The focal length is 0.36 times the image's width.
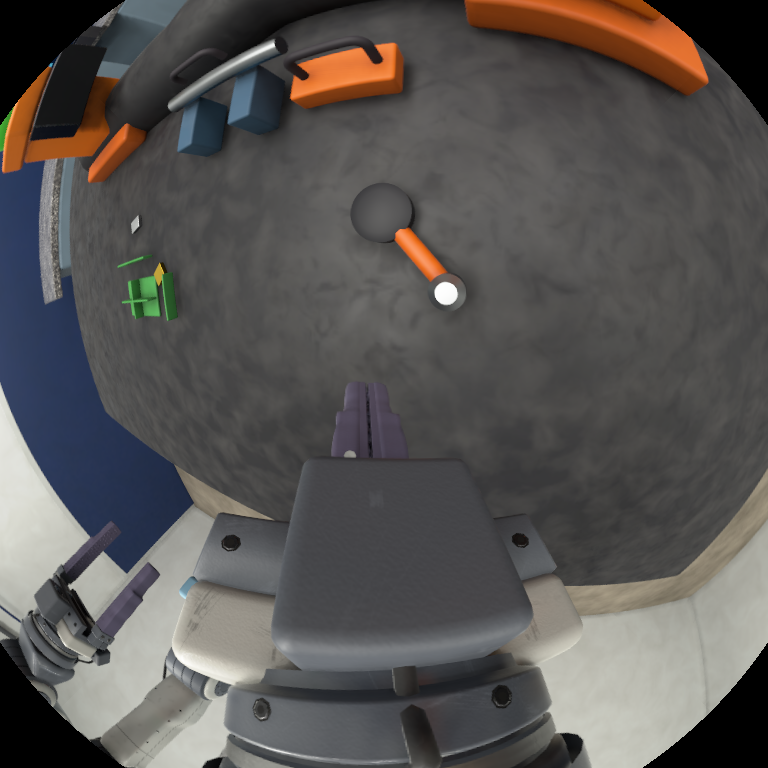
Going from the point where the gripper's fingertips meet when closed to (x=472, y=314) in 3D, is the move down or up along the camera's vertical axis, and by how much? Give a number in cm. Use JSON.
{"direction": "up", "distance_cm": 6.6}

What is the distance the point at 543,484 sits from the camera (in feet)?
0.891

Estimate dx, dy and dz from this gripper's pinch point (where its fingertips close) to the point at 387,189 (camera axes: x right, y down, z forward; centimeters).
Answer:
(1.4, -16.0, 1.5)

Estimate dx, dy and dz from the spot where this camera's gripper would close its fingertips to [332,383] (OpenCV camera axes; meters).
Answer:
(-0.045, -0.007, 0.129)

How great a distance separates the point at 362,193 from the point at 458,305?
122 millimetres

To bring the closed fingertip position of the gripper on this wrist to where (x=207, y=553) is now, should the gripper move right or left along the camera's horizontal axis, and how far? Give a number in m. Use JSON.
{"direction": "left", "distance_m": 0.027}

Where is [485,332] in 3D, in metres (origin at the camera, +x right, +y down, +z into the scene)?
(0.088, -0.044, 0.227)

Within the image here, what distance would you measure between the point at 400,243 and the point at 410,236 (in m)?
0.010

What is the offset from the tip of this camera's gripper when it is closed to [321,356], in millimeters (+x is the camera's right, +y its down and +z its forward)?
(-55, -35, 119)

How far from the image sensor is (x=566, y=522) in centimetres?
28.5

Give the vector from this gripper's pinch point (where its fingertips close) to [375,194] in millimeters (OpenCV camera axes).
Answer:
(4, -157, 18)

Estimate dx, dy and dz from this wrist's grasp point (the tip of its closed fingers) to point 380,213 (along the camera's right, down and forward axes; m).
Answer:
(0.008, -0.141, 0.024)

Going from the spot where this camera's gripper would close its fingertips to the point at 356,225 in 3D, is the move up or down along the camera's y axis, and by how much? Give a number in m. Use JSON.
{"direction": "up", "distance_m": 0.137}

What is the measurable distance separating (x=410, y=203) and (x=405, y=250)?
1.56 inches

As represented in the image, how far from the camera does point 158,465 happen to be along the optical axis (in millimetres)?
2376

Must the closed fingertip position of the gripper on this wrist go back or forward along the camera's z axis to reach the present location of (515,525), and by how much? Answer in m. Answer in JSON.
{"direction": "back", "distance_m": 0.109}

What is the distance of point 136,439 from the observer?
2079 mm

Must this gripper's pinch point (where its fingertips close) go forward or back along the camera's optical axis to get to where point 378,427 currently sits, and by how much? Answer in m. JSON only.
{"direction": "back", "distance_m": 0.049}

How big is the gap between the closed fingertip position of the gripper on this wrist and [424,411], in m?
0.123

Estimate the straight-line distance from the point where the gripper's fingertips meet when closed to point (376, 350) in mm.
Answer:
105
